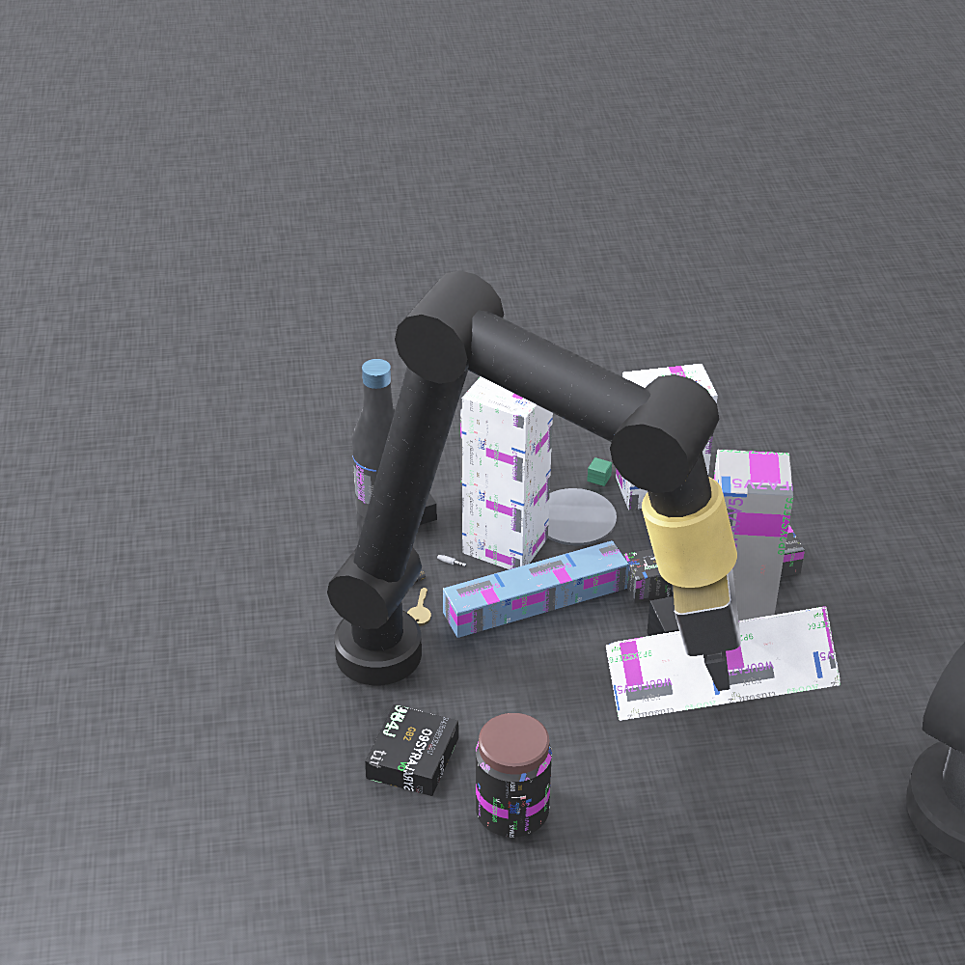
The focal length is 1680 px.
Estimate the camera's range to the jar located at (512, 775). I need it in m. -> 1.53
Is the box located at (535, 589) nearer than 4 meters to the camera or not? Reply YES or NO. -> YES
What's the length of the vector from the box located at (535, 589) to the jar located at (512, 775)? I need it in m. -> 0.31
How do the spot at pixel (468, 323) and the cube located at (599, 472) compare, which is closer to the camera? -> spot at pixel (468, 323)
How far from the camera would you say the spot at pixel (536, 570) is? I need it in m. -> 1.82
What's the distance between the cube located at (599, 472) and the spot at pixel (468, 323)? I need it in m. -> 0.59
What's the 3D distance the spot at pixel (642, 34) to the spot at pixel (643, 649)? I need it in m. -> 1.67
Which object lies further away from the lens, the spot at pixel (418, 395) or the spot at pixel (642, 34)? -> spot at pixel (642, 34)
